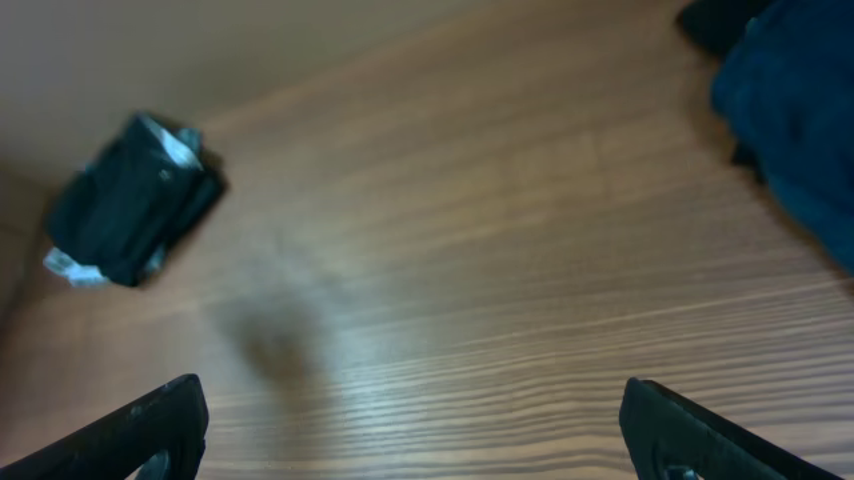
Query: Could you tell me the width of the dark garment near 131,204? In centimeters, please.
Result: approximately 23.0 centimeters
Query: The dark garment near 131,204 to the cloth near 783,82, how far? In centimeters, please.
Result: approximately 83.9 centimeters
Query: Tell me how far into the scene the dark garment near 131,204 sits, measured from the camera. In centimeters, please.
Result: approximately 67.4 centimeters
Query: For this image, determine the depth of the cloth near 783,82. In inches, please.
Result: approximately 15.2 inches
